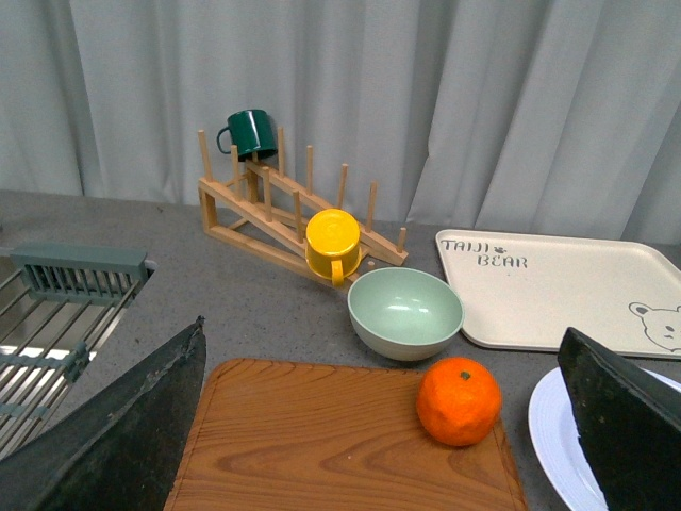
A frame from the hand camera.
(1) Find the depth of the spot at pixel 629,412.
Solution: ~7.7 centimeters.
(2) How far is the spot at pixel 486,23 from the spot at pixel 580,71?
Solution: ~16.0 centimeters.
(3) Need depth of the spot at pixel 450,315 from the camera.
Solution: ~50.6 centimeters.
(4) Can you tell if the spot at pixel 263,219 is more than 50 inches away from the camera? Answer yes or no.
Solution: No.
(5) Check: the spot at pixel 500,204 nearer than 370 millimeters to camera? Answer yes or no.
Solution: No.
